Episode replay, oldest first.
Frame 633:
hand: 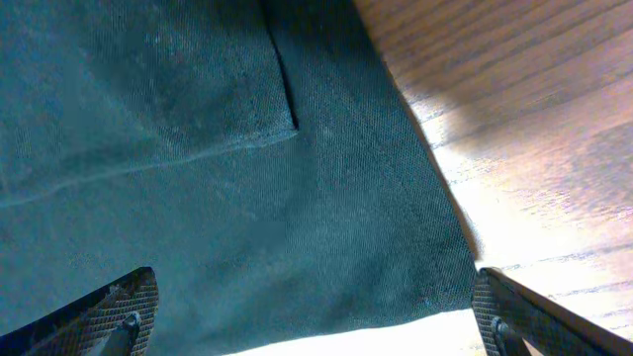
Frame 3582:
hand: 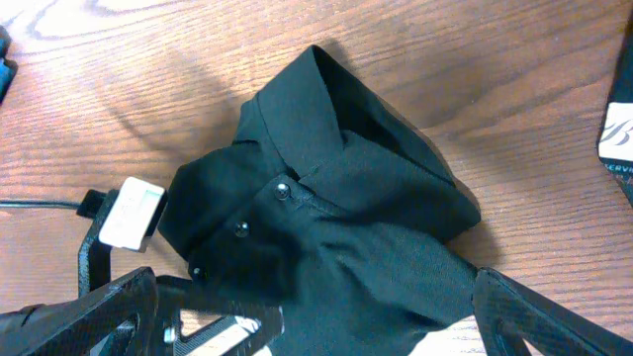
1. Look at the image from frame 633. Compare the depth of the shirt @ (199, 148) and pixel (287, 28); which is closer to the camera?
pixel (287, 28)
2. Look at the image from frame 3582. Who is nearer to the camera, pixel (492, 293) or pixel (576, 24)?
pixel (492, 293)
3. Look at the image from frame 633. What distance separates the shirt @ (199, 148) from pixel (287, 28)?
65 millimetres
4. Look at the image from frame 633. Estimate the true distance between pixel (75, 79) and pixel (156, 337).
169 millimetres
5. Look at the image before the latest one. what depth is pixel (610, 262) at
134 millimetres
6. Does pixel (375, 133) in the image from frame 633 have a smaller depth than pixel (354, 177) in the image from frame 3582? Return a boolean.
true
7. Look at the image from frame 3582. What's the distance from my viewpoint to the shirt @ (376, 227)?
232 millimetres
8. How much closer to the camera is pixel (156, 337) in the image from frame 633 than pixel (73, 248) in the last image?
137 millimetres
